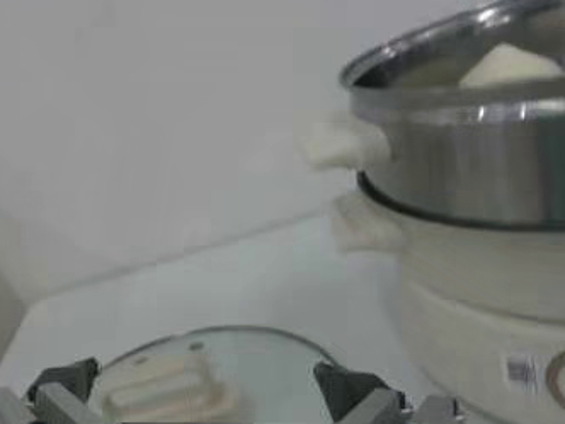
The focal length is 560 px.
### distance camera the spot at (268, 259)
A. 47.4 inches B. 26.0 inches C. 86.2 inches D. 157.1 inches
B

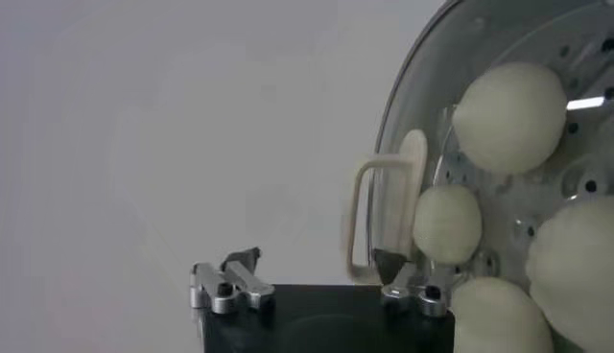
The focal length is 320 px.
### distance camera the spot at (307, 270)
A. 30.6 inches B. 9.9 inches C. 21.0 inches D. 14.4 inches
C

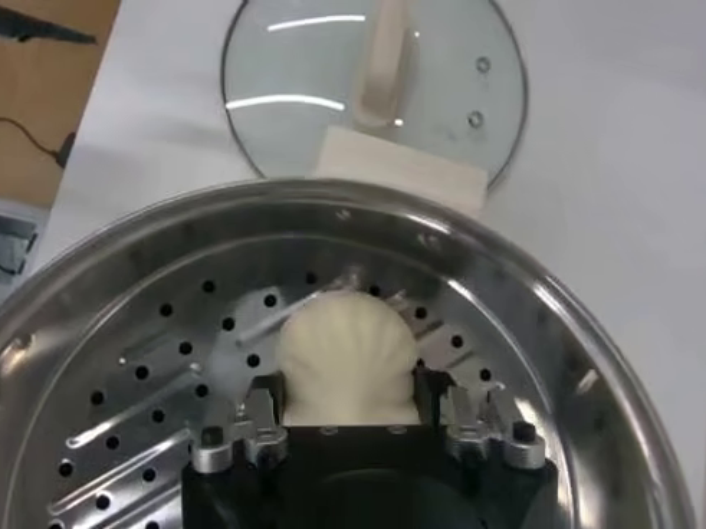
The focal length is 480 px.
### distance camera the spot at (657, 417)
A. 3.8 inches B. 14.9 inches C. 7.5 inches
C

